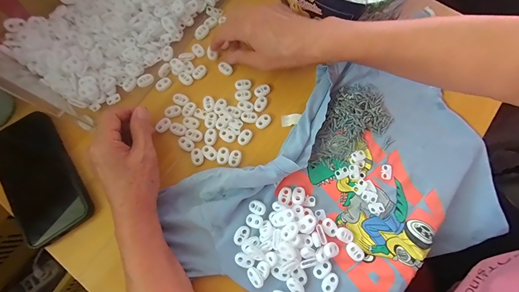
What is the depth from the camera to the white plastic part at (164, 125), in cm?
33.5
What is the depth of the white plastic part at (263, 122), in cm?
33.5
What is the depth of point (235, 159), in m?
0.319
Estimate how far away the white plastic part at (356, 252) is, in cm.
28.9
